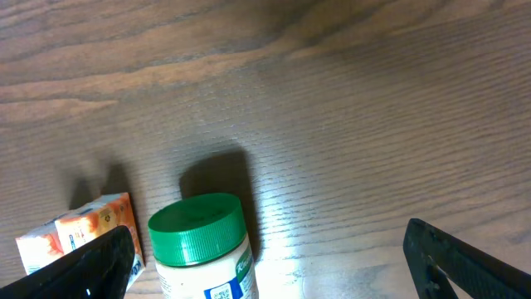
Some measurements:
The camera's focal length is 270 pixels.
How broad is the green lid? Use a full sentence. Measured across, the green lid comes to 5.9 cm.
